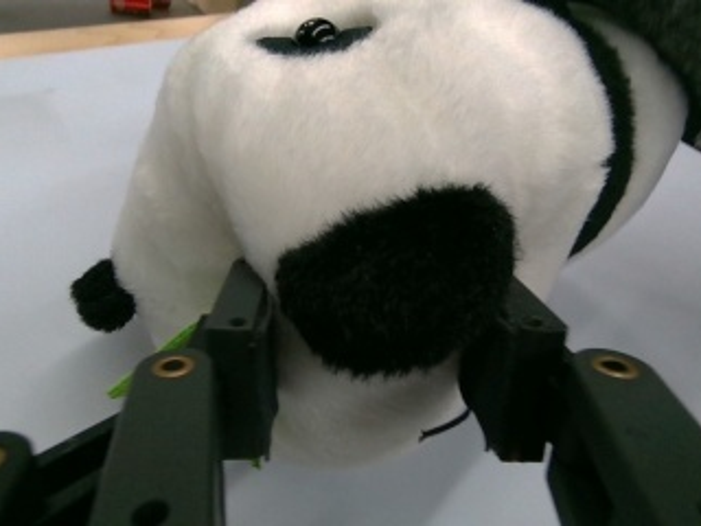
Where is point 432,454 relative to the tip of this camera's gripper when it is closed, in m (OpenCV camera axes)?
(0.027, 0.063, 0.064)

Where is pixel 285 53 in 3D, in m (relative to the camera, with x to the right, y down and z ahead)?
(-0.014, -0.043, 0.098)

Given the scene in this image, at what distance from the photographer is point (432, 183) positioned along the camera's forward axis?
0.092 metres

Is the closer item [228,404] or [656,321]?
[228,404]

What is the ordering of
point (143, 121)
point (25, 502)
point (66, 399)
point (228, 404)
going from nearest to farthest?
point (25, 502), point (228, 404), point (66, 399), point (143, 121)

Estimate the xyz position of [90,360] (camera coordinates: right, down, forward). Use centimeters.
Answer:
(-9.0, 3.4, 16.0)

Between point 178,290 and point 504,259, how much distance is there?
0.257 feet

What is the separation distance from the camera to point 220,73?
0.098 metres

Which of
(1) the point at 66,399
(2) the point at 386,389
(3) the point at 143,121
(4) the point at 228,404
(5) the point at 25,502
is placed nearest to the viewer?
(5) the point at 25,502

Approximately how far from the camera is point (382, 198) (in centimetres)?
9.2

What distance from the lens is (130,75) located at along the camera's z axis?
0.275 meters

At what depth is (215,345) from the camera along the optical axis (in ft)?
0.247

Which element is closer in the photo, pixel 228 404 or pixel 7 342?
pixel 228 404

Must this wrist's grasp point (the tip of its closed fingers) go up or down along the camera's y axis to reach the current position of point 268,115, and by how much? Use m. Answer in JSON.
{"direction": "up", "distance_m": 0.037}

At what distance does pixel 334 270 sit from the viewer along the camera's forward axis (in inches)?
3.74

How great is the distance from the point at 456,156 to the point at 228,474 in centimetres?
12.1

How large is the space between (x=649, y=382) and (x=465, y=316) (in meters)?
0.026

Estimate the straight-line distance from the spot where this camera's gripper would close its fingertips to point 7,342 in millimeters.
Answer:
127

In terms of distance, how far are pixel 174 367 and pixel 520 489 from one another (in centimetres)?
15.7

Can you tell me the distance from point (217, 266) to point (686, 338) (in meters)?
0.275

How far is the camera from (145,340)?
17.1 cm

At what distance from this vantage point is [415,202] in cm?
9.2

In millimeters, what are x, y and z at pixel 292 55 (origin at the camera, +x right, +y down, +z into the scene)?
(-12, -43, 97)

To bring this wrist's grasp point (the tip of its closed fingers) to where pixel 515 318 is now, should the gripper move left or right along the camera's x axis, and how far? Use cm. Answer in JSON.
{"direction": "right", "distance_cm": 2.3}

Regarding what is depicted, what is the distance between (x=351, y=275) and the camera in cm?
9.4

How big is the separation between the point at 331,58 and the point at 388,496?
0.139m

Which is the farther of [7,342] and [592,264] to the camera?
[592,264]
